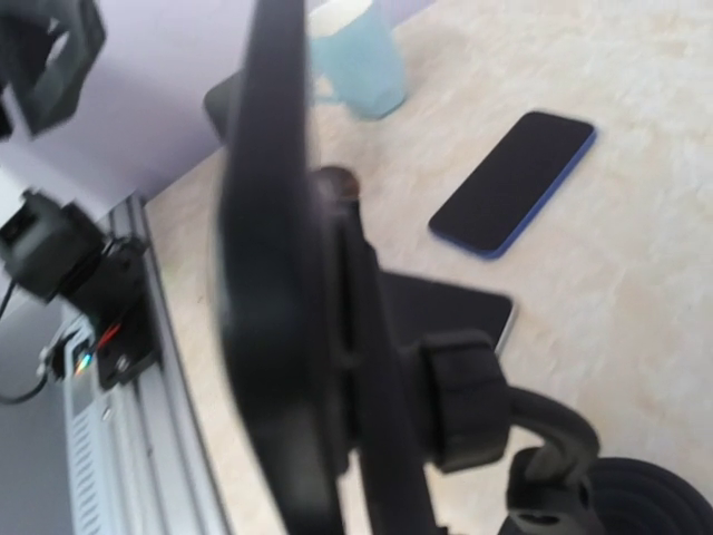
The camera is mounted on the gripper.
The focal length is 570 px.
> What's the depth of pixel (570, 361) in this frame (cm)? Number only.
32.3
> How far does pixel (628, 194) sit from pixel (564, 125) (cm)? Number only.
8.8
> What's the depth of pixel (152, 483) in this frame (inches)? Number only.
15.8
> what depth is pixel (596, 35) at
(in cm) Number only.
50.7
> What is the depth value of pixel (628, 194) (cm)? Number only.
37.8
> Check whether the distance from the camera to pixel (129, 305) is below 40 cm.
no
